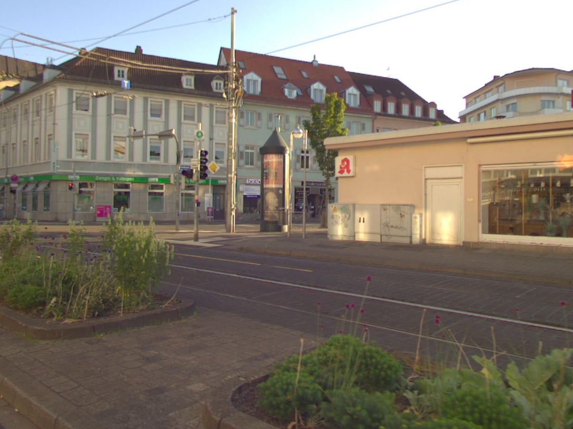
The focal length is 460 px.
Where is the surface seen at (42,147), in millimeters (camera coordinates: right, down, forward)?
(-20703, -5538, 39357)

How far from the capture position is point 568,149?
13.1 meters

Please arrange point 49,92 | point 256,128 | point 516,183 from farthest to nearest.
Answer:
point 256,128, point 49,92, point 516,183

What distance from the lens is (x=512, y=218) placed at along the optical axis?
1470cm

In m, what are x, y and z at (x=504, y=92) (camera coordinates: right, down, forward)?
(31.65, -17.17, 65.25)

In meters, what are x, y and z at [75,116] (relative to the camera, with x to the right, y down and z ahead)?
(-17.24, -7.85, 37.82)

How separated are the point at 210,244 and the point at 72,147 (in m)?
26.5

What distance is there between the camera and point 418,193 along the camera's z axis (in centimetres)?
1624

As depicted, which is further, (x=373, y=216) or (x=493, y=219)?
(x=373, y=216)

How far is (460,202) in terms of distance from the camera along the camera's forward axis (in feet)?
50.5

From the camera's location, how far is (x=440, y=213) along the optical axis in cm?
1592

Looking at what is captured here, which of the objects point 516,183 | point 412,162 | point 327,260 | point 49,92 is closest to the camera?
point 327,260

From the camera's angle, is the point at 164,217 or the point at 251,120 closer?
the point at 164,217

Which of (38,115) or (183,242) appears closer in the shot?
(183,242)

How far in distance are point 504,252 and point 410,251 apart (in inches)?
114

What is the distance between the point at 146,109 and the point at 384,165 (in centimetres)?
2874

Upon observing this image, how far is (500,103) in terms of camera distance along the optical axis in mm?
65926

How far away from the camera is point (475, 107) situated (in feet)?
238

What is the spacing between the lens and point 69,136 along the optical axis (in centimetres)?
3770

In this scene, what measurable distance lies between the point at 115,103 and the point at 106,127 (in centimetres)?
219

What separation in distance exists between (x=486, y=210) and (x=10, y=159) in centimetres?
4477

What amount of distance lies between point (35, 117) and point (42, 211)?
850 centimetres

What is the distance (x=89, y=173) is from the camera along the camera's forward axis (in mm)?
38342
